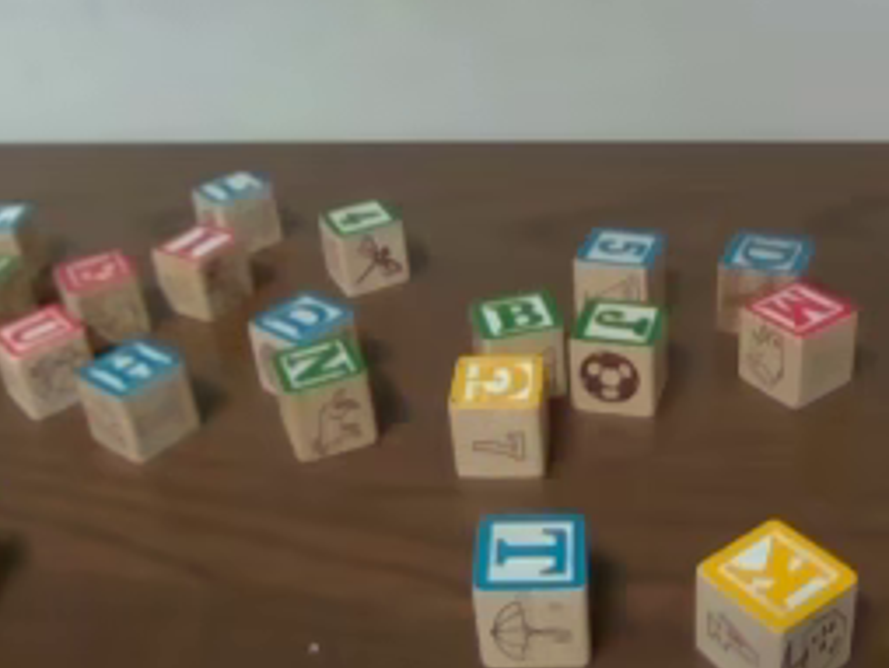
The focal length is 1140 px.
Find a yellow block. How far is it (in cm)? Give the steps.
Position in the image: (775, 571)
Edges: (743, 538), (815, 609)
Size in the image = √((815 - 743)² + (609 - 538)²) = 101 px
Actual size ≈ 2.6 cm
Distance = focal length × actual size / size in the image = 1140 × 2.6 / 101 = 29.3 cm
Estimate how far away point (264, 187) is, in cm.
54.2
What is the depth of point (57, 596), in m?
0.36
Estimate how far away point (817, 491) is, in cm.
36.4
